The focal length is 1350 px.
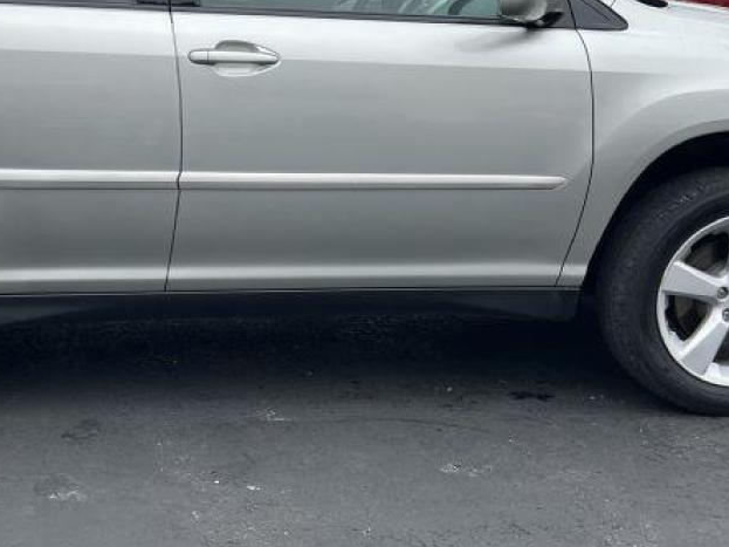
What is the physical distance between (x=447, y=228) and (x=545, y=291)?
40 cm

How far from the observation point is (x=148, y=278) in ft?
13.3

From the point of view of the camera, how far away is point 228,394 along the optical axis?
4.48m

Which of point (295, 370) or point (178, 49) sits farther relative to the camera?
point (295, 370)

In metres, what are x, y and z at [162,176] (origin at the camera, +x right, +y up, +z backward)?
(-0.59, 0.28, -3.91)

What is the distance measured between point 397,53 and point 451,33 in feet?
0.62

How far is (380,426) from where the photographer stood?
167 inches

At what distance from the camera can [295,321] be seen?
17.6 feet

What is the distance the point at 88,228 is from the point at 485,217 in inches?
47.3

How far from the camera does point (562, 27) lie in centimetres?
416

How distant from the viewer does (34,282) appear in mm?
3975

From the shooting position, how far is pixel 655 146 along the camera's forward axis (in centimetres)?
420

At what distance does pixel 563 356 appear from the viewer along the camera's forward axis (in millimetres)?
5043

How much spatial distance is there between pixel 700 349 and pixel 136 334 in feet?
6.71

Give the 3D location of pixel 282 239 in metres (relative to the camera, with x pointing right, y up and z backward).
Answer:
(-0.25, 0.10, -4.06)

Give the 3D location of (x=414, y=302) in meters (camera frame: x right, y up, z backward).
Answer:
(0.15, -0.09, -4.27)

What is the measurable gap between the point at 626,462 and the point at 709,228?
0.78m

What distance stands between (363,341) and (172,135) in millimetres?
1483

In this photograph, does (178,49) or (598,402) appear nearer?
(178,49)

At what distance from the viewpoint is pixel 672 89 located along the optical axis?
13.7ft
